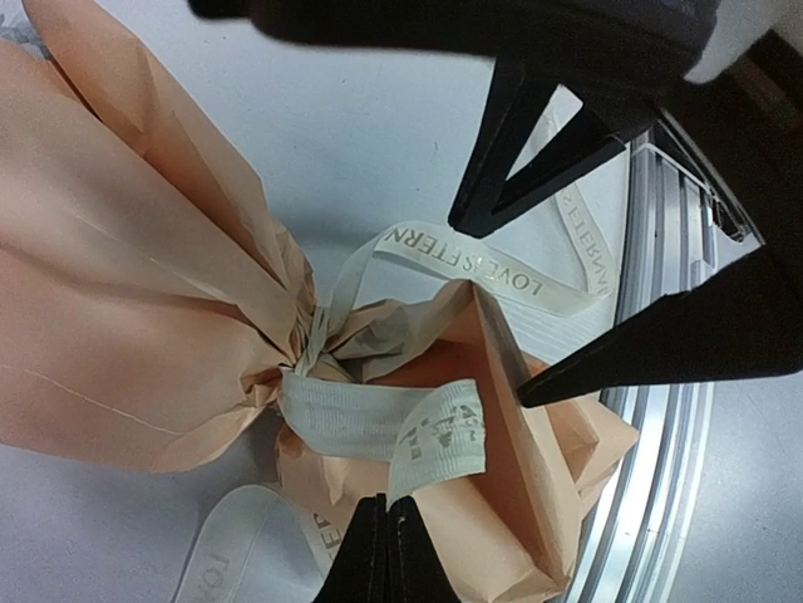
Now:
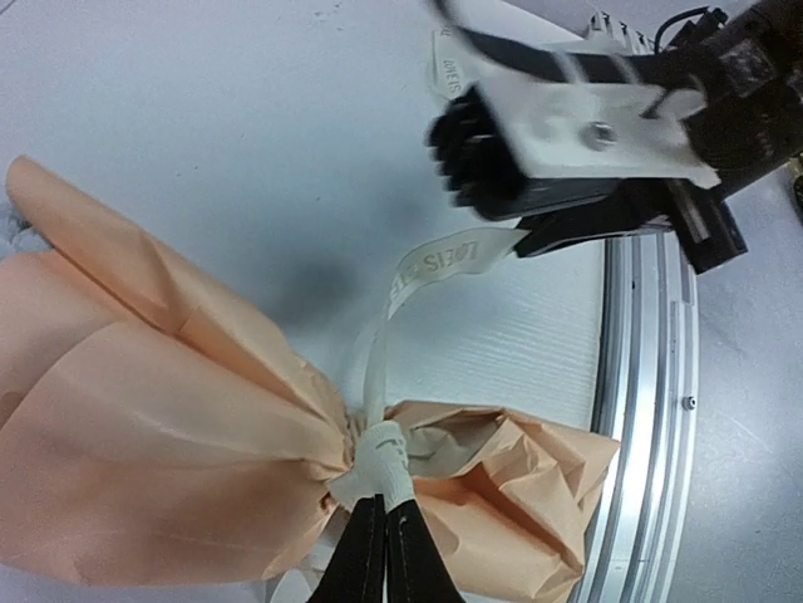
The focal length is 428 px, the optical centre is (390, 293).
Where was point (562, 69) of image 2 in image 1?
moved
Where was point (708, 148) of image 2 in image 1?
moved
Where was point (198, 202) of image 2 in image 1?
[222, 64]
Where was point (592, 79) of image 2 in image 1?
moved
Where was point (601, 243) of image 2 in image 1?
[625, 187]
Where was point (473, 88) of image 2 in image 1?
moved
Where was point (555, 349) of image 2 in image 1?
[574, 272]
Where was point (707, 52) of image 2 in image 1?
moved
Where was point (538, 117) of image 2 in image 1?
out of view
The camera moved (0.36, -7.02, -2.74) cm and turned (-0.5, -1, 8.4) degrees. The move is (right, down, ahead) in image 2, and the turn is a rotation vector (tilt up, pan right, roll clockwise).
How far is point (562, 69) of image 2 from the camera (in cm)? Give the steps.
Same point in image 1: it moved, so can't triangulate
Depth by eye ≈ 8.7 cm
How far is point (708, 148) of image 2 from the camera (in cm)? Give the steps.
Same point in image 1: it moved, so can't triangulate
Depth by eye ≈ 10.6 cm
